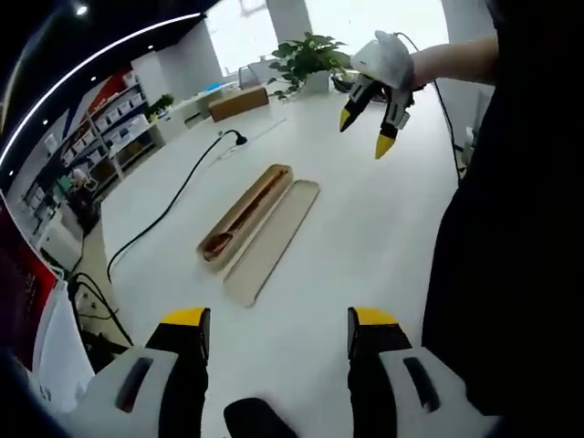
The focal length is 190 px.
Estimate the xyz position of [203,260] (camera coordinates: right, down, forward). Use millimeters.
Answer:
(-127, 62, 272)

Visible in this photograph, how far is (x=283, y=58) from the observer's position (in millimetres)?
772

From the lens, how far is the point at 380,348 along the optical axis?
60mm

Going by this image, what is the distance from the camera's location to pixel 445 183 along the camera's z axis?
0.296 metres

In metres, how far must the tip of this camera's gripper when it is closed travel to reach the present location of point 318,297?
0.117

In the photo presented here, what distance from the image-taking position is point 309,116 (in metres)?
0.617

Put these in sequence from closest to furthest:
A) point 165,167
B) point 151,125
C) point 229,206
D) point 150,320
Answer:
1. point 150,320
2. point 229,206
3. point 165,167
4. point 151,125

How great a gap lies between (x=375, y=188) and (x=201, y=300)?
348 millimetres

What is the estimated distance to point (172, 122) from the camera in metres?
2.129

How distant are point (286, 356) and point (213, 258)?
0.563 ft

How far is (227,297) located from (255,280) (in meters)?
0.046

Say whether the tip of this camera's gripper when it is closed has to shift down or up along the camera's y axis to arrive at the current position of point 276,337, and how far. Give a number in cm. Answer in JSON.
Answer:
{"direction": "down", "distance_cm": 8.8}

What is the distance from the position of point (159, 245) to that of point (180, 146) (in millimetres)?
580

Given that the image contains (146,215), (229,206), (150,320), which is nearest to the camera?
(150,320)

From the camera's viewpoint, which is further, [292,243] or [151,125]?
[151,125]

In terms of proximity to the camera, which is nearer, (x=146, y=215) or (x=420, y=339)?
(x=420, y=339)

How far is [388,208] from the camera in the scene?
0.289 m

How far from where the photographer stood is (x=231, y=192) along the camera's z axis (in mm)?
398

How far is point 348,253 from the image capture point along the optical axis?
0.836ft

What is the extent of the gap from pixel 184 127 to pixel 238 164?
2581 millimetres

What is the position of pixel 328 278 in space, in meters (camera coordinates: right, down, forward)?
(0.056, 0.076, 0.237)

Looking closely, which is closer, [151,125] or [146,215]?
[146,215]

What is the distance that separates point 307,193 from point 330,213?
0.214 ft

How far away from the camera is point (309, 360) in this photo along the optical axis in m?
0.173

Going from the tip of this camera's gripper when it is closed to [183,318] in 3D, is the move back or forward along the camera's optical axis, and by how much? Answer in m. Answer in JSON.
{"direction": "back", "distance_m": 0.040}

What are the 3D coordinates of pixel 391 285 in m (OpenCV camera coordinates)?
(0.134, 0.083, 0.210)

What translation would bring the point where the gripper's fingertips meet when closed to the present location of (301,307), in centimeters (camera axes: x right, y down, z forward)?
(2.2, 5.6, 9.5)
